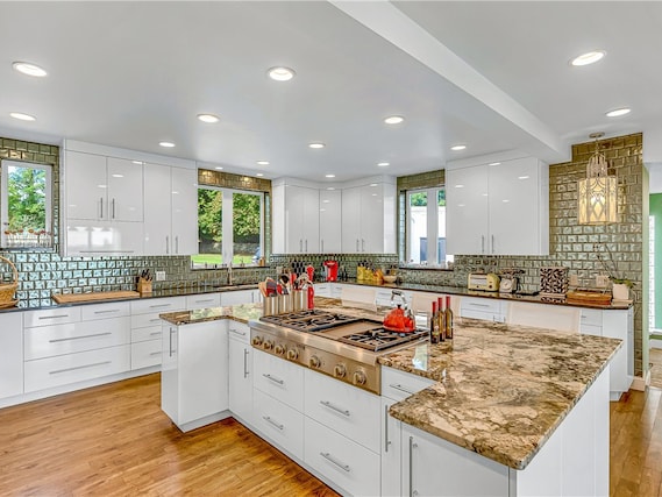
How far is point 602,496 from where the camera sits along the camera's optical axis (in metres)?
1.88

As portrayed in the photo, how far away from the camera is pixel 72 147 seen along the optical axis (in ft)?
12.0

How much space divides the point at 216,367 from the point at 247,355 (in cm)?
33

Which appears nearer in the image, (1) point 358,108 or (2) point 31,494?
(2) point 31,494

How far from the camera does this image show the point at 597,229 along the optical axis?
157 inches

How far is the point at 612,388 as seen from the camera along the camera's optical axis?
358cm

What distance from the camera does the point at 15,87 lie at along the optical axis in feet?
7.95

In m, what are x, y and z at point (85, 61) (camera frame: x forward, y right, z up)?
(2.08, -1.41, 1.07)

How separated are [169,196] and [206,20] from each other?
304 centimetres

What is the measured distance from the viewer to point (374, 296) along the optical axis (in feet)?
14.9

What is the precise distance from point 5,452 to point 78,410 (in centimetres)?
66

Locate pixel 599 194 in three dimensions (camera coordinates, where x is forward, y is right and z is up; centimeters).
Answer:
(287, 201, 40)

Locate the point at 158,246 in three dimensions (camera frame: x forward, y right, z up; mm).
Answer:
(4312, -2034, 26)

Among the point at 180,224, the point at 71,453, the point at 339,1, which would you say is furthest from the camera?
the point at 180,224

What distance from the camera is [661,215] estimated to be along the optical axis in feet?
20.1

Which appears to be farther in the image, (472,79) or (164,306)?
(164,306)

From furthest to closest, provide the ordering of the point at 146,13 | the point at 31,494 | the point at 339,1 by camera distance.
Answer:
the point at 31,494 → the point at 146,13 → the point at 339,1

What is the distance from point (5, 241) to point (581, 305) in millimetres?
5554

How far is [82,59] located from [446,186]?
398cm

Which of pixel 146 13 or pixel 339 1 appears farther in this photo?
pixel 146 13

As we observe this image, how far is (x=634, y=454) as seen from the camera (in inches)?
104

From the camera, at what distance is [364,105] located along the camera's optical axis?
9.20 ft

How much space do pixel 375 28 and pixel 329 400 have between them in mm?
1892
